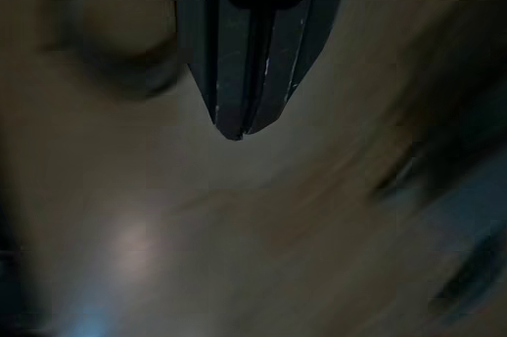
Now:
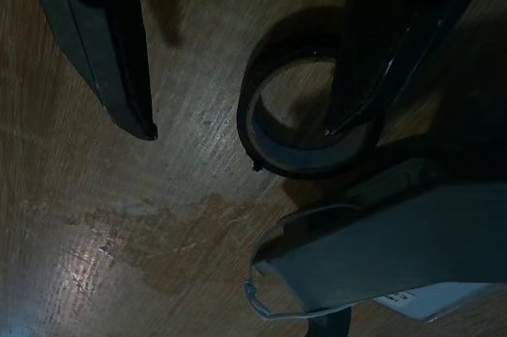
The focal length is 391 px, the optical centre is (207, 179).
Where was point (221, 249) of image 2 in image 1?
[341, 191]
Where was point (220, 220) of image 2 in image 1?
[340, 165]
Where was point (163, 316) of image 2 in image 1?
[286, 263]
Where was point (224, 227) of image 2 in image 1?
[344, 171]
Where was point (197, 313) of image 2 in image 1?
[318, 252]
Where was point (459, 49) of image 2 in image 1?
out of view
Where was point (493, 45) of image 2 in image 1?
out of view
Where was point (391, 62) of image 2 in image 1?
on the gripper
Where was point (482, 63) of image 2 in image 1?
out of view
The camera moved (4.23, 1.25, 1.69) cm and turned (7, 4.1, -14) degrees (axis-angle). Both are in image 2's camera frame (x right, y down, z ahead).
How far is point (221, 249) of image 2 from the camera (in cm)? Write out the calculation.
Match in image 1: (341, 191)
Lens distortion: small
With the camera's turn undone = (341, 191) rotated by (-7, -4.1, 14) degrees = (300, 267)
Disparity in x = 300 - 221 = 79 px
Pixels from centre = 300 - 207 = 93 px
Depth = (focal length * move right - pixels from centre * move ahead) / disparity = (391 * 4.23 - 93 * 1.69) / 79 = (1653.93 - 157.17) / 79 = 1496.76 / 79 = 18.9 cm
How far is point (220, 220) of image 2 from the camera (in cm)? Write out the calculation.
Match in image 1: (340, 165)
Lens distortion: small
With the camera's turn undone = (340, 165) rotated by (-7, -4.1, 14) degrees = (304, 241)
Disparity in x = 304 - 220 = 84 px
Pixels from centre = 304 - 207 = 97 px
Depth = (focal length * move right - pixels from centre * move ahead) / disparity = (391 * 4.23 - 97 * 1.69) / 84 = (1653.93 - 163.93) / 84 = 1490 / 84 = 17.7 cm
